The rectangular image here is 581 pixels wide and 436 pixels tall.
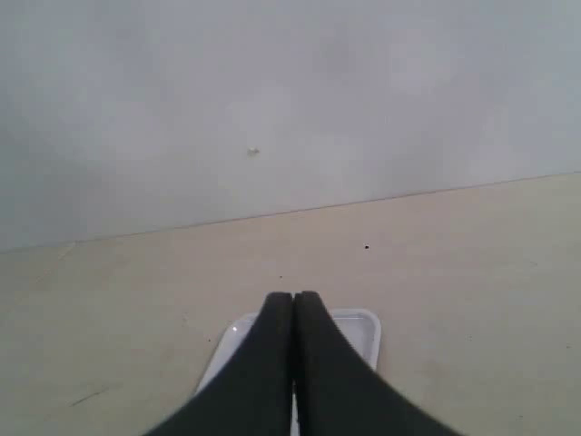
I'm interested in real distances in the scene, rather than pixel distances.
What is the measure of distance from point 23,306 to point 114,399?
15.23 inches

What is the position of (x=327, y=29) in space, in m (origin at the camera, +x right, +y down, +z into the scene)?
(0.047, -0.207, 0.547)

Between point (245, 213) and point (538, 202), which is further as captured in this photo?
point (245, 213)

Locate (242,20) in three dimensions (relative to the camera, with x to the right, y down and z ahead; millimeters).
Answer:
(-59, -228, 572)

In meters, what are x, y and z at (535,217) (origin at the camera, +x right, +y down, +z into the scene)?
(0.291, 0.021, 0.533)

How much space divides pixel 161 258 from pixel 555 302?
1.926ft

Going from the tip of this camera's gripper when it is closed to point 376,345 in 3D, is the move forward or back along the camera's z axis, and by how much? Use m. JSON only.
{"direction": "forward", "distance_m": 0.331}

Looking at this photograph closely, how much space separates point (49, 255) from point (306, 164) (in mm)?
622

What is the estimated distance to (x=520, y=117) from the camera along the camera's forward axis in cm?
54.3

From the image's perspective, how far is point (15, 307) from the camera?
0.81 meters

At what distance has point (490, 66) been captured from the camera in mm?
515

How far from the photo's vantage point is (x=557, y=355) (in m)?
0.38

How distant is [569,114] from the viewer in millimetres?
523

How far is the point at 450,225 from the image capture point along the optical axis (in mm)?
576

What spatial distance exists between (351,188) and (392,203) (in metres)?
0.07

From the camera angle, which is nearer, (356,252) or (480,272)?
(480,272)

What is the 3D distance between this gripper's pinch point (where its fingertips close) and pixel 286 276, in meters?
0.49

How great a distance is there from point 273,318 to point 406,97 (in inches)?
20.46

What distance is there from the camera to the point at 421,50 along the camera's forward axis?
52.7 cm

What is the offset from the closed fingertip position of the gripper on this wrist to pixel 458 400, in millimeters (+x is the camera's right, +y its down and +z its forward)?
(143, 136, 264)

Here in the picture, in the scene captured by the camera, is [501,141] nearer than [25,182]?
Yes

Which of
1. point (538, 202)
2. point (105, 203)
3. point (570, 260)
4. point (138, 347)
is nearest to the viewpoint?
point (570, 260)

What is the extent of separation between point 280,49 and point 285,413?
0.56m

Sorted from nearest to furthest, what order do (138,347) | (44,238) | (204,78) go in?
(138,347) < (204,78) < (44,238)

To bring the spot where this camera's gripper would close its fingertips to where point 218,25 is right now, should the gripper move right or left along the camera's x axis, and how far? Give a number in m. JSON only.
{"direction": "left", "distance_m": 0.094}

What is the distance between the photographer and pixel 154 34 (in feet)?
2.05

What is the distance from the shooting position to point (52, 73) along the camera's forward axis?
721mm
